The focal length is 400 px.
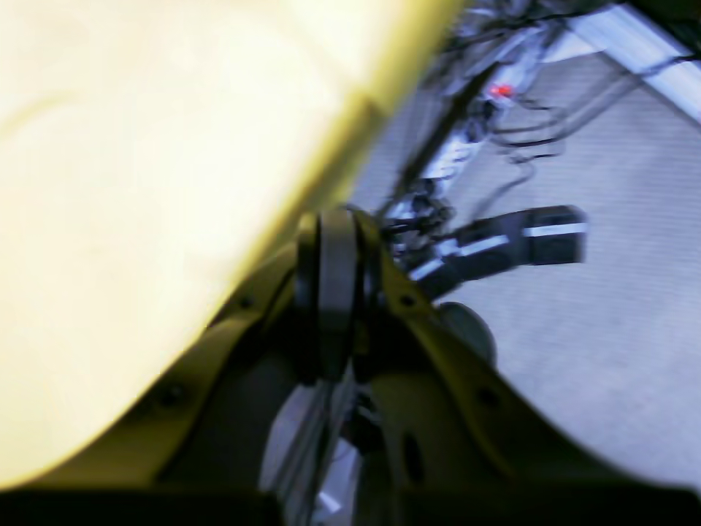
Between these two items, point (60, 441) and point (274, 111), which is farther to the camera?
point (60, 441)

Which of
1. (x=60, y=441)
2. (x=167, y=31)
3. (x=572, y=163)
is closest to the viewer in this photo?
(x=167, y=31)

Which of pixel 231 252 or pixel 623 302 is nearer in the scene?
pixel 231 252

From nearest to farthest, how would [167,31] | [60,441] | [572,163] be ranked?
[167,31], [60,441], [572,163]

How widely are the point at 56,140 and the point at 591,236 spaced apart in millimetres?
879

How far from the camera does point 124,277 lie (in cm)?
18.6

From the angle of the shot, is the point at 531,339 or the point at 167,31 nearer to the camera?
the point at 167,31

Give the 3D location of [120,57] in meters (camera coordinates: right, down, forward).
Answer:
(-0.087, -0.077, 0.145)

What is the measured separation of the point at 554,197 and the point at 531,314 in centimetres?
26.4

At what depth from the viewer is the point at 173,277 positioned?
18.0 centimetres

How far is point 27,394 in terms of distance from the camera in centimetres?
24.8

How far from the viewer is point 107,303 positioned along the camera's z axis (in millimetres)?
198

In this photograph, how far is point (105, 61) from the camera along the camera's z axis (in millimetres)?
147

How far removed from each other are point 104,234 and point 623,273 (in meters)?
0.92

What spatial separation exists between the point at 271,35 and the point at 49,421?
284 mm

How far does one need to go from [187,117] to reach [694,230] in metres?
0.93

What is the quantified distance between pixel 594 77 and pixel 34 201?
2.705 feet

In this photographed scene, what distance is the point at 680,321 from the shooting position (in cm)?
83.0

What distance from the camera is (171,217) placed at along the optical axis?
0.17 meters

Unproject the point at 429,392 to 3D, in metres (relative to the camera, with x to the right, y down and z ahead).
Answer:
(0.014, 0.023, 0.071)

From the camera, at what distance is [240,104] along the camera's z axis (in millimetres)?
143

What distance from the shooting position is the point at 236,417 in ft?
0.23

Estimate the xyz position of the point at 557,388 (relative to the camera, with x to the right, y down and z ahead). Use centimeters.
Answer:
(48.7, 29.6, 95.4)
